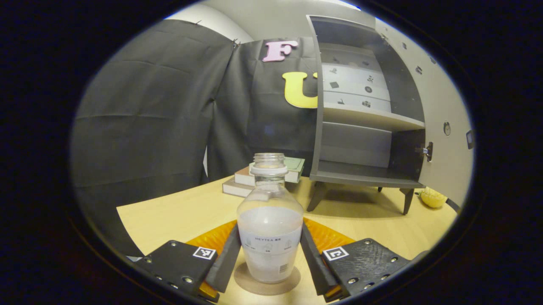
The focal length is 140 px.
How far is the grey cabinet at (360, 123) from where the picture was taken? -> 43.5 cm
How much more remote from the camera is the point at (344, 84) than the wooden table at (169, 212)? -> 26.5 cm
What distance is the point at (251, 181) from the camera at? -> 50.0 cm
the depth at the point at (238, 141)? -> 95.7 cm
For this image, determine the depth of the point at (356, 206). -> 41.5 cm
